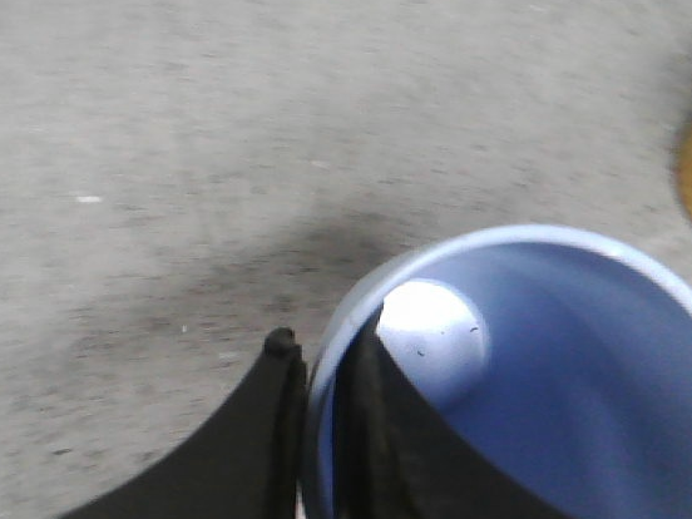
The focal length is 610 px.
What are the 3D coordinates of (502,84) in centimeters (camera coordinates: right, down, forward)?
(7.2, -8.0, 28.3)

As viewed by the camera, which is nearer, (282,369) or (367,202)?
(282,369)

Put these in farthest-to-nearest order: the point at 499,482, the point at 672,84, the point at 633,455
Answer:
the point at 672,84 → the point at 633,455 → the point at 499,482

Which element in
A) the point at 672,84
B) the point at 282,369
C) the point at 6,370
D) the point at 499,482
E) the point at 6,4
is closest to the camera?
the point at 499,482

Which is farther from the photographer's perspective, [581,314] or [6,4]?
[6,4]

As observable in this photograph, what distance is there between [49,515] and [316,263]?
0.138 m

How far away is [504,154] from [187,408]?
0.173 meters

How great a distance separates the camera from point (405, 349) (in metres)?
0.194

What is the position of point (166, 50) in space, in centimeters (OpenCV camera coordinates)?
(-8.0, -9.3, 27.1)

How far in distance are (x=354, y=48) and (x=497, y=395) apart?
17.2 centimetres

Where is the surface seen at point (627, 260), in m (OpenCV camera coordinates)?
(0.053, 0.000, 0.118)

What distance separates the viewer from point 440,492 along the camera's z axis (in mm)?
70

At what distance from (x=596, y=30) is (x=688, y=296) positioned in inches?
8.49

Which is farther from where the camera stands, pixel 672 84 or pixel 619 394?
pixel 672 84

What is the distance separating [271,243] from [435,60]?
0.375 feet

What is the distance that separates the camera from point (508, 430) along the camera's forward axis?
0.173 meters

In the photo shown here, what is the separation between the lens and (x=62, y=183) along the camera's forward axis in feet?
0.837

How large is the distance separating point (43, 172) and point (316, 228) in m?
0.117

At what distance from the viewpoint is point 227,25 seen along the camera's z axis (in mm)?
276

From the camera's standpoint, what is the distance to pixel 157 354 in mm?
246

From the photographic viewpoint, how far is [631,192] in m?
0.278

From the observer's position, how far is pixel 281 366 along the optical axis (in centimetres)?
10.5

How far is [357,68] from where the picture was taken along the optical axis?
0.278 metres
